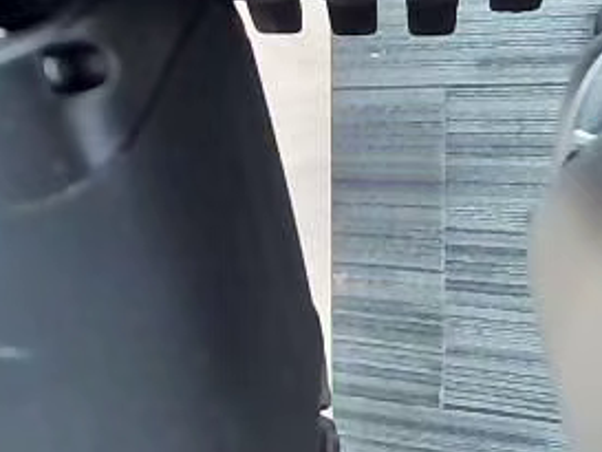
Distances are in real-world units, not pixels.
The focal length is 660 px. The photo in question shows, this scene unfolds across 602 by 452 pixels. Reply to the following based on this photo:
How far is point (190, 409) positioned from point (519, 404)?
60.6 cm

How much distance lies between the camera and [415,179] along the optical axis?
605 mm

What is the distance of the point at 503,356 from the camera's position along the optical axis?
2.001 ft

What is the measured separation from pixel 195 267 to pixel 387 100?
0.560 meters

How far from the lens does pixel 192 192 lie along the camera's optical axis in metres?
0.059

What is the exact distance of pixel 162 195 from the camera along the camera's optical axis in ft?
0.184

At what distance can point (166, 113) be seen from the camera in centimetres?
5.5

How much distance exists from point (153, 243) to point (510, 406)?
61.9 cm

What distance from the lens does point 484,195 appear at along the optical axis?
583 millimetres

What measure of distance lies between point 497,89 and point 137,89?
21.62 inches

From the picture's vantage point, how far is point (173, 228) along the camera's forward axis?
5.8cm

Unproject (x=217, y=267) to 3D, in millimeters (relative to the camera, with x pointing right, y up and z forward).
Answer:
(-7, -4, 62)

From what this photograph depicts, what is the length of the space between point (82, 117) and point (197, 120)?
0.035ft

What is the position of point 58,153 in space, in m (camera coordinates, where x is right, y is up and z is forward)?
(-0.018, 0.006, 0.051)

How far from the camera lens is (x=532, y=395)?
60.8 centimetres

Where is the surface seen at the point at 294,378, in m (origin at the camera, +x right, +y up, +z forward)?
(0.000, -0.016, 0.077)

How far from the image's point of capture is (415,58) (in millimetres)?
581
